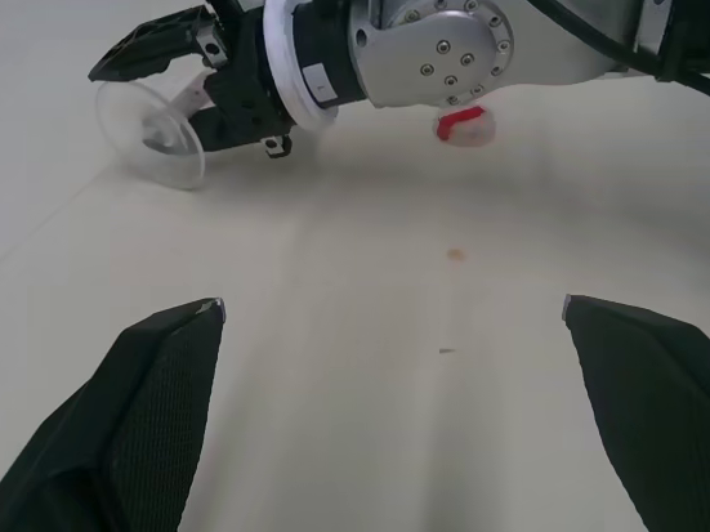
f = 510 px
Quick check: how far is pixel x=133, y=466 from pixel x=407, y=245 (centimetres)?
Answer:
Just about 21 cm.
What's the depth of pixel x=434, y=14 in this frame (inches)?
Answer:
It's about 8 in away.
